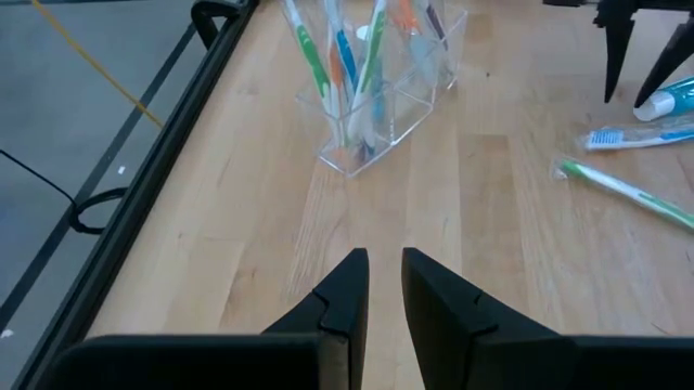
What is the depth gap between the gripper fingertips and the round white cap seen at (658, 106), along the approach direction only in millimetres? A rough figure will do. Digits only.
224
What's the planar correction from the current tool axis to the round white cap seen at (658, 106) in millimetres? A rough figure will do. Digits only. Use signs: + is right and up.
(+265, +27)
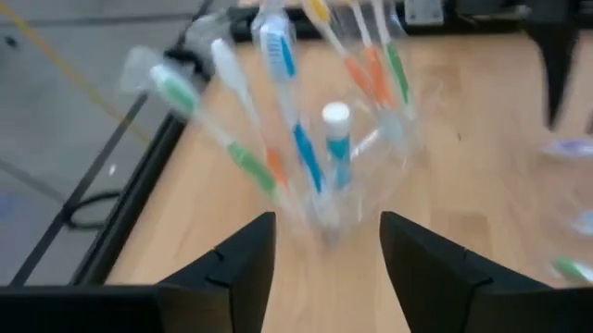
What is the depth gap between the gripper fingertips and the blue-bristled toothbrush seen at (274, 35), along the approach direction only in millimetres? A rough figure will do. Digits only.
84
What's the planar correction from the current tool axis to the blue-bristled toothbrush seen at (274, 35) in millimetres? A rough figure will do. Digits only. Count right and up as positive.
(-24, +69)
